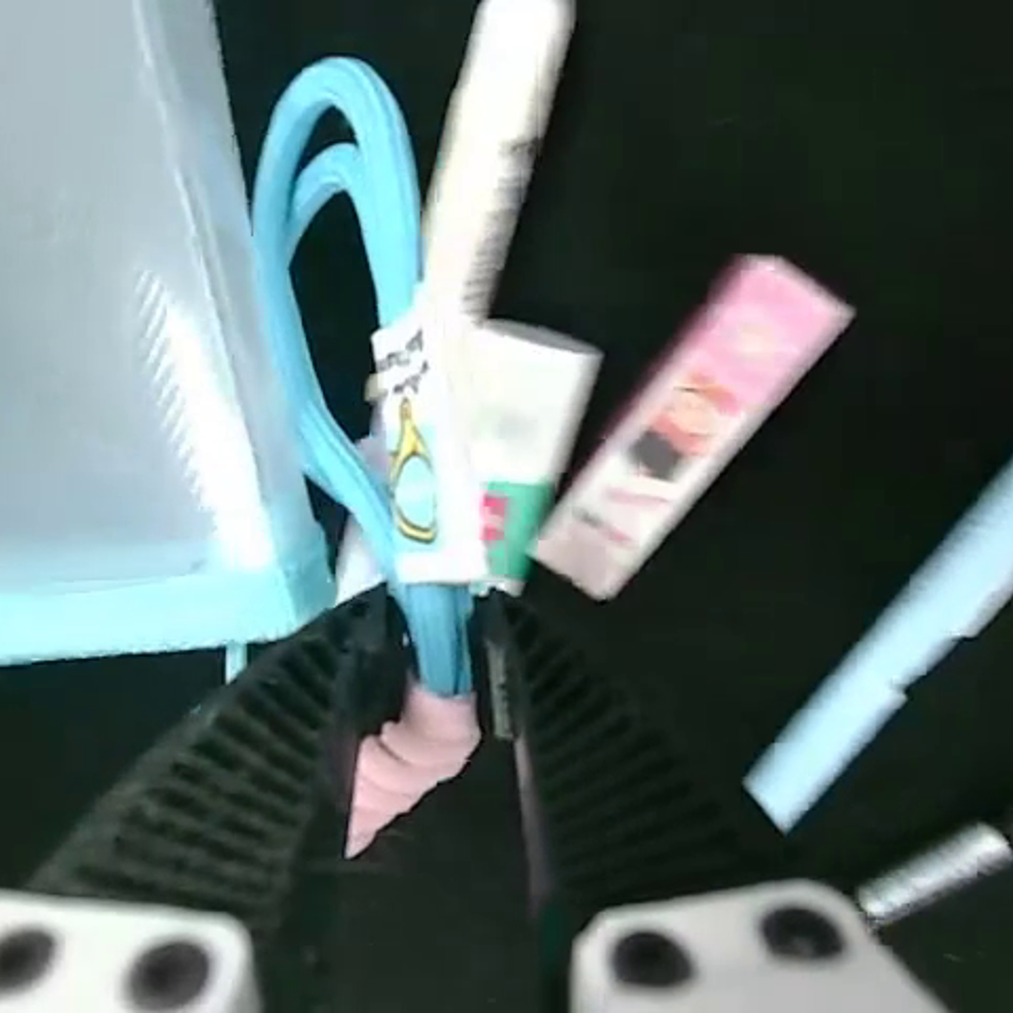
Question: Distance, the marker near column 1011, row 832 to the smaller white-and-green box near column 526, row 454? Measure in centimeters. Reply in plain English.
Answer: In the real scene, the marker near column 1011, row 832 and the smaller white-and-green box near column 526, row 454 are separated by 12.6 cm, point to point.

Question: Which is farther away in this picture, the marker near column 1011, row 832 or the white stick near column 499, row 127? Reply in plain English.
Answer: Measured from the camera, the farther of the marker near column 1011, row 832 and the white stick near column 499, row 127 is the marker.

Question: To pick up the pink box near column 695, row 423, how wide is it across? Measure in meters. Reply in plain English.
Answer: Edge to edge, the pink box near column 695, row 423 spans 0.018 m.

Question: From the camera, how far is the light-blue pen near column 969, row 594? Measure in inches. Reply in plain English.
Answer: Along the camera's viewing axis, the light-blue pen near column 969, row 594 is 6.9 in out.

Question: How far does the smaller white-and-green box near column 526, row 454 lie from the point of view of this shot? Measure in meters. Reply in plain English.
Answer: From the lens, the smaller white-and-green box near column 526, row 454 is about 0.157 m away.

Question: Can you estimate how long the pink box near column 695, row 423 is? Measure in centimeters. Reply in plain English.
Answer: A ruler laid along the pink box near column 695, row 423 would read about 6.2 cm.

